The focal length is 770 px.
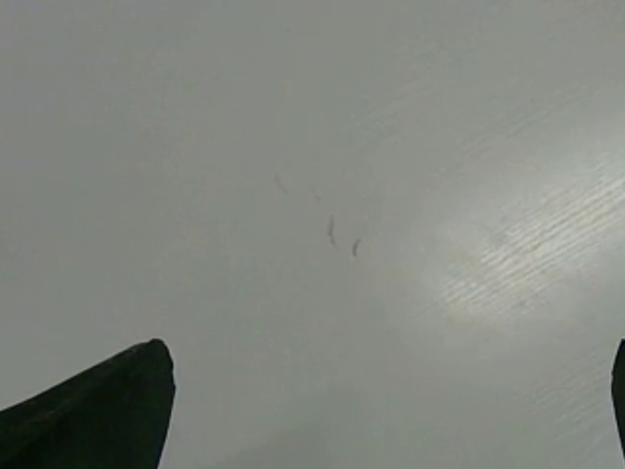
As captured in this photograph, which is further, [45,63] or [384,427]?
[45,63]

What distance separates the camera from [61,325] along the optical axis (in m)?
0.427

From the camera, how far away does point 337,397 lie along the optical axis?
1.365 ft

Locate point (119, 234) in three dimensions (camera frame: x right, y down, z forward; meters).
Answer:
(-0.103, 0.001, 0.433)

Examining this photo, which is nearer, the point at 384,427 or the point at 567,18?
the point at 384,427

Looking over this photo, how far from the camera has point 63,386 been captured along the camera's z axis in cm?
12.6

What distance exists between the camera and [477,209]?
0.430 m

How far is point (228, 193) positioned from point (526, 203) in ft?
0.553

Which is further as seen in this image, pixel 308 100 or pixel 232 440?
pixel 308 100

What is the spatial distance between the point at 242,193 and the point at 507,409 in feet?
0.625

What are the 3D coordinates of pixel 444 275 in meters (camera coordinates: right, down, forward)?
(0.075, 0.023, 0.425)

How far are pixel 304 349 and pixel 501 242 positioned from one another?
12.6cm

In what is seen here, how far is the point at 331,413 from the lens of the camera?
1.362 feet

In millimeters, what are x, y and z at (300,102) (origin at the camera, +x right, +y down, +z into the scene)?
(-5, -75, 442)

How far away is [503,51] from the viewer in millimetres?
443

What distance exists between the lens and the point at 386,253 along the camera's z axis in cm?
42.7

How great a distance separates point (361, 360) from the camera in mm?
418

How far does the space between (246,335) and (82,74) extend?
171mm

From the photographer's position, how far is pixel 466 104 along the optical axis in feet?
1.439

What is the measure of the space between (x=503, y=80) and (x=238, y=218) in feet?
0.565

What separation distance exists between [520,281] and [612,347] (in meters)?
0.066
